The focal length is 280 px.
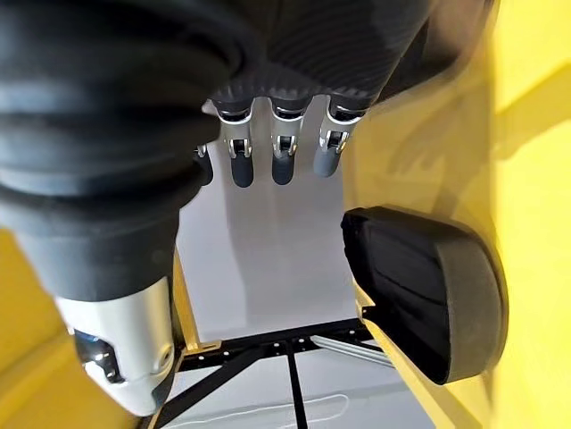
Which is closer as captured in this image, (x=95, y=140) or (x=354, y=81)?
(x=95, y=140)

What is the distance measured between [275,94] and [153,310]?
0.228ft

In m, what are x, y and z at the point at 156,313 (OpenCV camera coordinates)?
(-0.030, 0.022, 0.072)

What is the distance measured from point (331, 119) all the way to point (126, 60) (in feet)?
0.375

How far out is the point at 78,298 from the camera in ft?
0.203

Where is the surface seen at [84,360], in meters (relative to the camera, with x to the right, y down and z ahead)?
(-0.047, 0.033, 0.071)

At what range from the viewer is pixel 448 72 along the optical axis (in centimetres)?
22.9

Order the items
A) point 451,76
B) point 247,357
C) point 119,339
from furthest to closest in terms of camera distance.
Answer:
point 247,357 > point 451,76 > point 119,339

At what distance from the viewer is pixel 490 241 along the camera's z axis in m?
0.223

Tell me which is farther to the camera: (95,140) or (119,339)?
(119,339)

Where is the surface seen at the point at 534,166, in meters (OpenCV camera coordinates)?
(0.158, -0.037, 0.169)

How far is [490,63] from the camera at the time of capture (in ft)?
0.603

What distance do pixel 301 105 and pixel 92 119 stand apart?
0.346ft

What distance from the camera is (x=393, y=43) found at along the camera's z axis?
7.0 centimetres

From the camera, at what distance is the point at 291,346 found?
67.3 centimetres

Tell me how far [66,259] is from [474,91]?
0.260 meters

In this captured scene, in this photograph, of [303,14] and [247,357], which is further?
[247,357]

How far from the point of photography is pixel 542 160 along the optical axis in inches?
6.44

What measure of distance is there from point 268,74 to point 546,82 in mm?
173

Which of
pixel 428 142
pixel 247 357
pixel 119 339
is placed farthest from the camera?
pixel 247 357

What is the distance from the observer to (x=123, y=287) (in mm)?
62

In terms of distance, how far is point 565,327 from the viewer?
0.172 m

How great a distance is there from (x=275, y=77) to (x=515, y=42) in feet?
0.592
